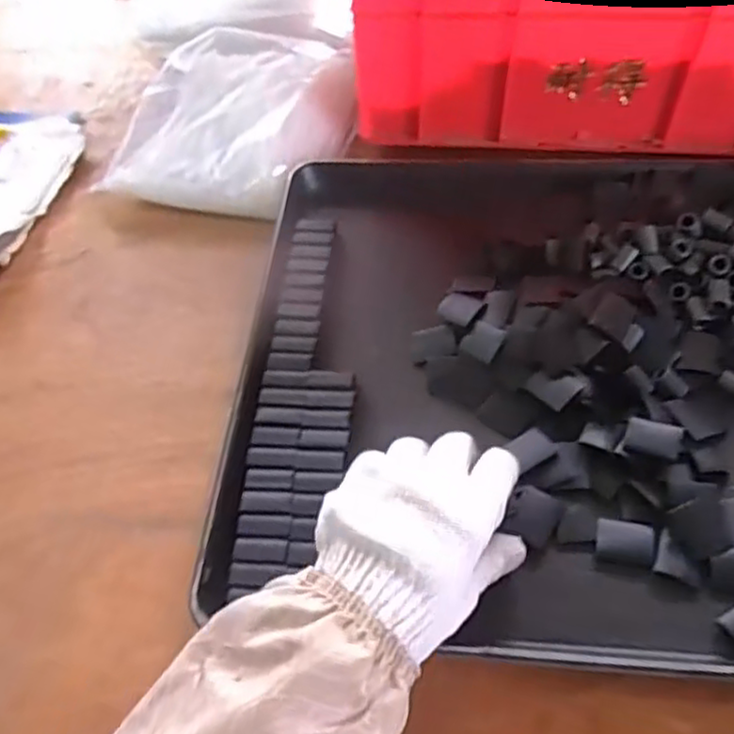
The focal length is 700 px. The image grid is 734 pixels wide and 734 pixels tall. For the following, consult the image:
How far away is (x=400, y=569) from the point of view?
0.321 meters

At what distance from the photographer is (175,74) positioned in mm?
641

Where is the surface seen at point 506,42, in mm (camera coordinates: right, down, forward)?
(108, -249, 539)

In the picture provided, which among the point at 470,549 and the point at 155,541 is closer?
the point at 470,549

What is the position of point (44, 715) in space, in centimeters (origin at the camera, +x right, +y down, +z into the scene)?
(-17.9, 19.4, 38.9)

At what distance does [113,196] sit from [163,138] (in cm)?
6.8

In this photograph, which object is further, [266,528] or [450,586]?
[266,528]

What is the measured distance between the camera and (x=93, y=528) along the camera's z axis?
17.62 inches

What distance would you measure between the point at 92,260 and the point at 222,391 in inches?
7.58

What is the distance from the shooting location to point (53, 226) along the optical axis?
2.019 feet

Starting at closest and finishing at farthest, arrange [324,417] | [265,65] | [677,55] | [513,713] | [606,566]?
[513,713], [606,566], [324,417], [677,55], [265,65]

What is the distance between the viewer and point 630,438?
43.6 cm

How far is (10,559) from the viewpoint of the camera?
43.5 cm

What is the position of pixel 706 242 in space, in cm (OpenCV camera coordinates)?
(24.3, -8.9, 50.2)

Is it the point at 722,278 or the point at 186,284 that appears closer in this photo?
the point at 722,278

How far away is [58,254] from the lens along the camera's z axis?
0.598m

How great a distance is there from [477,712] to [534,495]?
12.8 cm

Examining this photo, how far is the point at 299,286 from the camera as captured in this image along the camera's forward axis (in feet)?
1.723

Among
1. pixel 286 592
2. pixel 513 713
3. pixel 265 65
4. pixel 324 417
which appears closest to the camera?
pixel 286 592

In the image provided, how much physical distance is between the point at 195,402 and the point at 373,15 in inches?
12.68

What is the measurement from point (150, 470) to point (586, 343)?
30.6cm

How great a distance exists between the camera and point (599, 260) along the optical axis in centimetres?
52.2

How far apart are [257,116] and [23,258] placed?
235 mm
